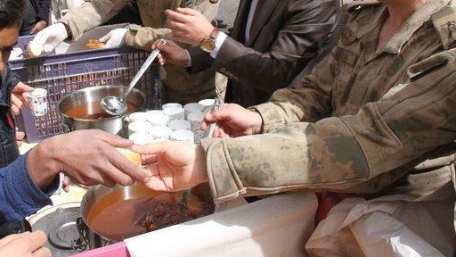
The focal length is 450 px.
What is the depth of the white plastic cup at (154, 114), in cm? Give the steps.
Edges: (146, 117), (163, 112)
Physical size ~ 9.8 cm
Size in the image = sqrt((163 - 146)**2 + (117 - 112)**2) = 18 px
Distance = focal length * physical size / size in the image = 450 * 9.8 / 18 = 245.0 cm
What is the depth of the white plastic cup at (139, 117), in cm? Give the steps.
Edges: (128, 118), (147, 116)
Physical size ~ 9.9 cm
Size in the image = sqrt((147 - 128)**2 + (118 - 116)**2) = 19 px
Distance = focal length * physical size / size in the image = 450 * 9.9 / 19 = 234.5 cm
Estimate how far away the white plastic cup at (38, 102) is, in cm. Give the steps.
Edges: (37, 87), (37, 116)
Physical size ~ 14.9 cm
Size in the image = 116 - 87 = 29 px
Distance = focal length * physical size / size in the image = 450 * 14.9 / 29 = 231.2 cm
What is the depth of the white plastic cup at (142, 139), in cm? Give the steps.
Edges: (128, 138), (153, 137)
Physical size ~ 11.6 cm
Size in the image = sqrt((153 - 128)**2 + (138 - 137)**2) = 25 px
Distance = focal length * physical size / size in the image = 450 * 11.6 / 25 = 208.8 cm
